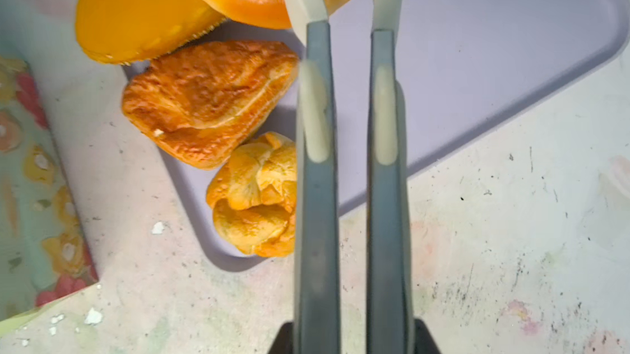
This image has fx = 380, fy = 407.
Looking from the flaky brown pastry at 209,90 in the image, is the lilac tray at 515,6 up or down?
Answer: Up.
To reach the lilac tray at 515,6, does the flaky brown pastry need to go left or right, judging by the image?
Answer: Right.
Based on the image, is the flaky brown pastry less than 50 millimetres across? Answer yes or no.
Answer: No.
